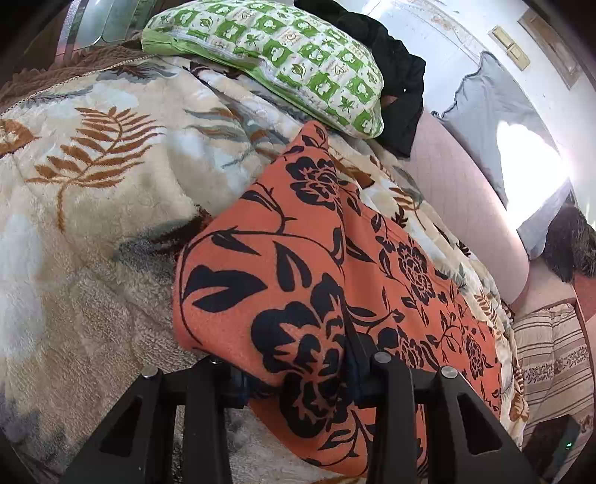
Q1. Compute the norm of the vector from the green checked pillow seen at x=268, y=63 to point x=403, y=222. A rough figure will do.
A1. 33 cm

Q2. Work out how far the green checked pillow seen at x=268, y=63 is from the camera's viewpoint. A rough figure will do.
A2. 26 cm

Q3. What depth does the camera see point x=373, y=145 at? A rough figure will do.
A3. 41 cm

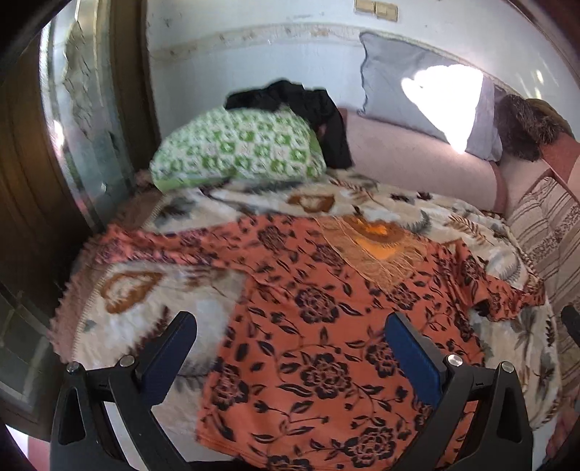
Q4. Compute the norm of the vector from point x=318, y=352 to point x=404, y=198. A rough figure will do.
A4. 54 cm

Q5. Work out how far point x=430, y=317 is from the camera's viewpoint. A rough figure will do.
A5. 33 cm

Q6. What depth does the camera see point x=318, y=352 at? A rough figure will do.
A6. 29 cm

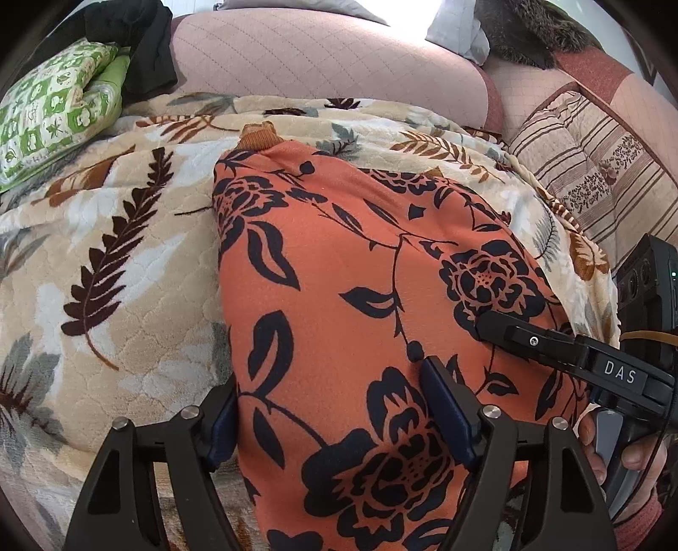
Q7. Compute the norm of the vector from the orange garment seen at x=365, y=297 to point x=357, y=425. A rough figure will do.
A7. 5 cm

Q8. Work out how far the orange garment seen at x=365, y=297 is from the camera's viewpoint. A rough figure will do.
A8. 11 cm

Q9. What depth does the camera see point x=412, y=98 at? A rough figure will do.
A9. 36 cm

